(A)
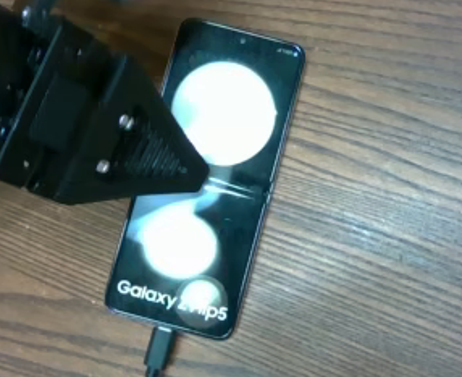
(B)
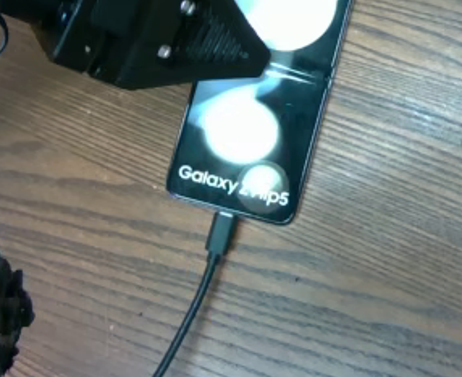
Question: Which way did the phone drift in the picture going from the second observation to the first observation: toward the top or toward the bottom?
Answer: toward the bottom

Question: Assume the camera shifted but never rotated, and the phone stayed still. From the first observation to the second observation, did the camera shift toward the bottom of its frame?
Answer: yes

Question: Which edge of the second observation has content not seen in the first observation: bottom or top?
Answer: bottom

